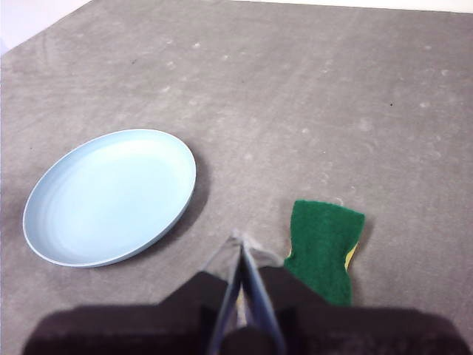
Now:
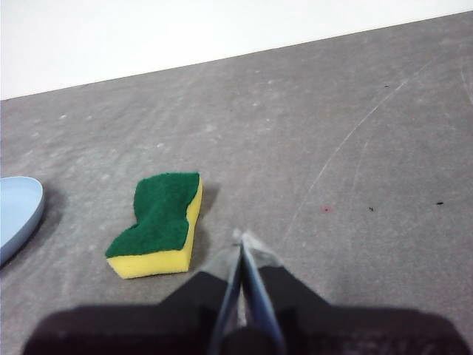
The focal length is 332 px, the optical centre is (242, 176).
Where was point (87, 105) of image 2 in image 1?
[221, 36]
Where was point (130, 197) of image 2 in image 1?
[276, 196]
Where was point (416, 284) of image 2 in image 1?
out of view
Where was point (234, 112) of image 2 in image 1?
[395, 110]
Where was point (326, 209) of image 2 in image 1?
out of view
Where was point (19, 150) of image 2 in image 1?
[156, 81]
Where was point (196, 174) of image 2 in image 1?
[361, 215]
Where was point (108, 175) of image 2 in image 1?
[251, 155]
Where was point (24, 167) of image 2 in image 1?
[163, 109]
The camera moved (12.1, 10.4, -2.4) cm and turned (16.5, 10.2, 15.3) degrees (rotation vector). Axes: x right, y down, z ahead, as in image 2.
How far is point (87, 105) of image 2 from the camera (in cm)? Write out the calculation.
In image 1: (221, 36)
Lens distortion: small
Corrected for the turn = (221, 36) rotated by (-16.5, -10.2, -15.3) degrees = (141, 153)
Parallax in x = 141 - 87 = 54 px
Pixels from centre = 141 - 242 = -101 px
Depth = (focal length * move right - pixels from centre * move ahead) / parallax = (332 * 12.1 - (-101) * (-2.4)) / 54 = (4017.2 - 242.4) / 54 = 3774.8 / 54 = 69.9 cm
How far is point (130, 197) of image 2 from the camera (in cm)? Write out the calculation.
In image 1: (276, 196)
Lens distortion: small
Corrected for the turn = (276, 196) rotated by (-16.5, -10.2, -15.3) degrees = (235, 293)
Parallax in x = 235 - 130 = 105 px
Pixels from centre = 235 - 242 = -7 px
Depth = (focal length * move right - pixels from centre * move ahead) / parallax = (332 * 12.1 - (-7) * (-2.4)) / 105 = (4017.2 - 16.8) / 105 = 4000.4 / 105 = 38.1 cm
